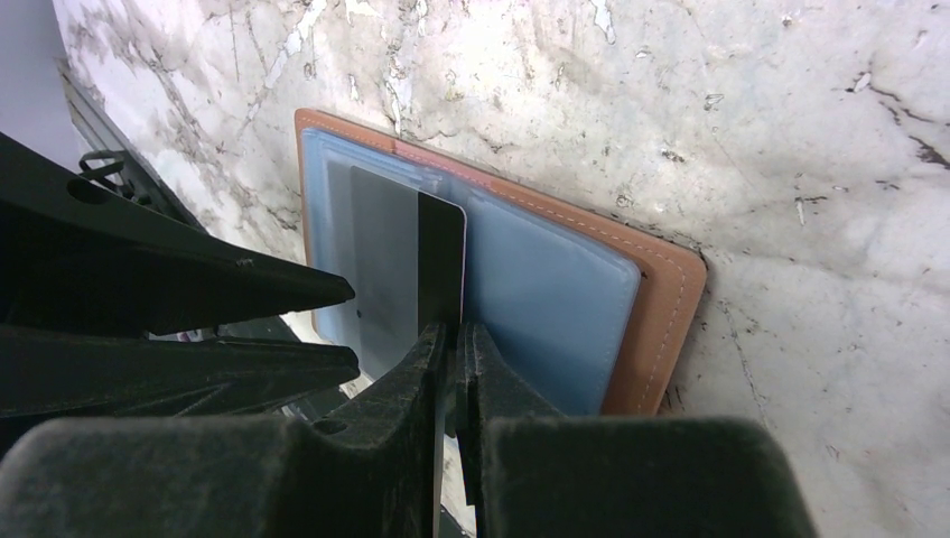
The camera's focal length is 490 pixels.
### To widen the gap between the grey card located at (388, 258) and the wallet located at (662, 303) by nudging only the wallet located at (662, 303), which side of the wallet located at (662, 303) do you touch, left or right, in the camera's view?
left

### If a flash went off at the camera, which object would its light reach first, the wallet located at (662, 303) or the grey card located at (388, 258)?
the wallet

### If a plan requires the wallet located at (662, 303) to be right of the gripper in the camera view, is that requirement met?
yes

